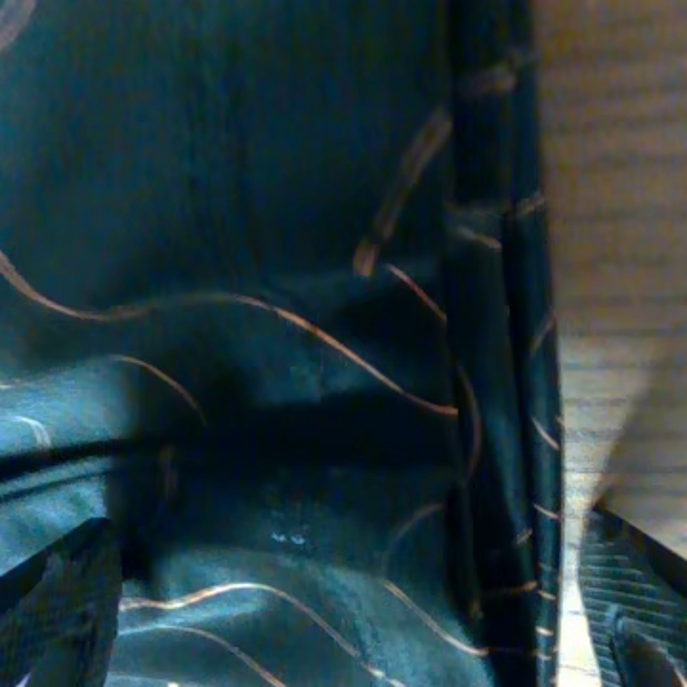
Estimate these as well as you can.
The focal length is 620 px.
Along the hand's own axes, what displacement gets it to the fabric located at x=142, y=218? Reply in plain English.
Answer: 22 millimeters to the left, 55 millimeters up and 3 millimeters back in the gripper frame.
